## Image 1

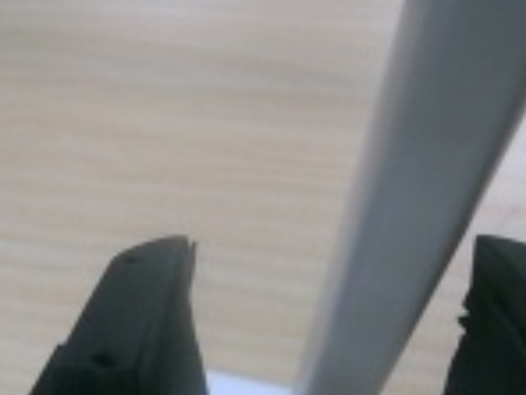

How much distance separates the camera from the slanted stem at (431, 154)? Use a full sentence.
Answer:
The estimated depth of the slanted stem at (431, 154) from the camera is 6.9 centimetres.
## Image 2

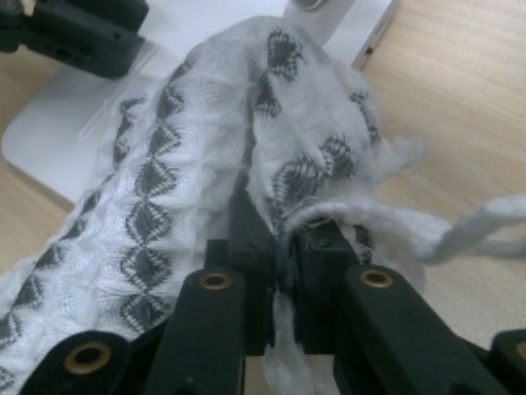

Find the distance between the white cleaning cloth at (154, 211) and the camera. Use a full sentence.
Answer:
The z-distance from the camera to the white cleaning cloth at (154, 211) is 9.2 centimetres.
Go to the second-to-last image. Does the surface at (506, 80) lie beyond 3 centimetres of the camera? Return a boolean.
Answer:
True
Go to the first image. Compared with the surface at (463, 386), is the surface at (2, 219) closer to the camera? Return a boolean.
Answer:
False
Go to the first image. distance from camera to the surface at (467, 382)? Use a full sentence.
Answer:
Looking through the camera, the surface at (467, 382) is about 9.8 centimetres away.
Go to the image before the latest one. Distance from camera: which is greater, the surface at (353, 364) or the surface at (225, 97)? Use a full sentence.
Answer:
Given the surface at (353, 364) and the surface at (225, 97), the farther one from the lens is the surface at (225, 97).
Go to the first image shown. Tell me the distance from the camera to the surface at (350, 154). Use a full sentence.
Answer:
Looking through the camera, the surface at (350, 154) is about 33.9 centimetres away.
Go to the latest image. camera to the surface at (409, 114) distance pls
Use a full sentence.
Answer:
From the look of it, the surface at (409, 114) is 16.2 centimetres from the camera.
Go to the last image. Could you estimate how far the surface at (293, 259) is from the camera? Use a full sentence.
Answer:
The distance between the lens and the surface at (293, 259) is 8.9 centimetres.
